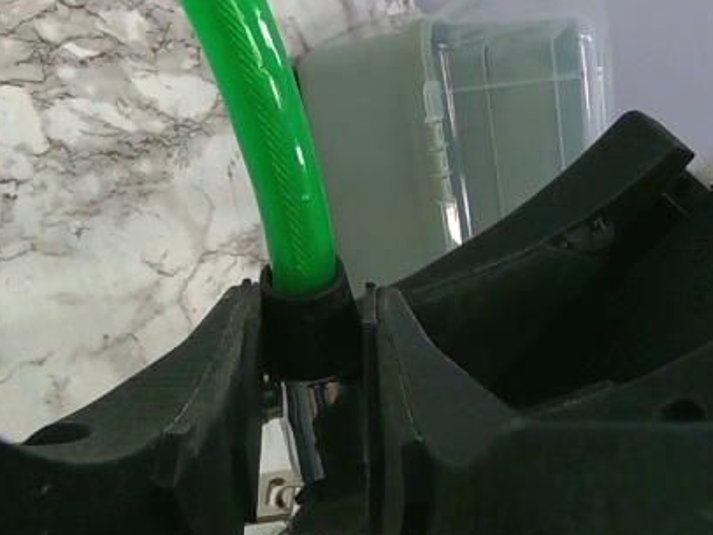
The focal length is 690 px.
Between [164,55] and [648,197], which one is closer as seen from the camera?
[648,197]

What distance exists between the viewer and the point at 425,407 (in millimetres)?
85

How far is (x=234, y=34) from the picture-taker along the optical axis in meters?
0.104

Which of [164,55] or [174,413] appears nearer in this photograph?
[174,413]

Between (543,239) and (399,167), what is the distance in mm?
323

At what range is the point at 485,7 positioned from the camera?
0.496 m

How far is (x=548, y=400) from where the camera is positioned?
0.185 m

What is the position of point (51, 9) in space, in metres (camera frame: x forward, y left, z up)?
(0.298, 0.137, 0.116)

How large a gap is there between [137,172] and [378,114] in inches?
7.59

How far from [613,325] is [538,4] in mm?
367

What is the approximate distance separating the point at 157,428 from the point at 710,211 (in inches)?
6.00

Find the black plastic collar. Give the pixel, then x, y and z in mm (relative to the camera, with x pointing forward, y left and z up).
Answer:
(304, 321), at (132, 10, -10)

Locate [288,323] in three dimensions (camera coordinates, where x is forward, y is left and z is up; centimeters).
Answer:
(13.2, 1.3, -1.1)

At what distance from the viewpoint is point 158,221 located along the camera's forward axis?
370mm

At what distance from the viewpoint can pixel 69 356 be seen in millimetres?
314

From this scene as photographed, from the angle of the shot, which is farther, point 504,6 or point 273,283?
point 504,6

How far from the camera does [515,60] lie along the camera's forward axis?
17.43 inches

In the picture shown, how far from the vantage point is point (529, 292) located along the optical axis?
185 millimetres
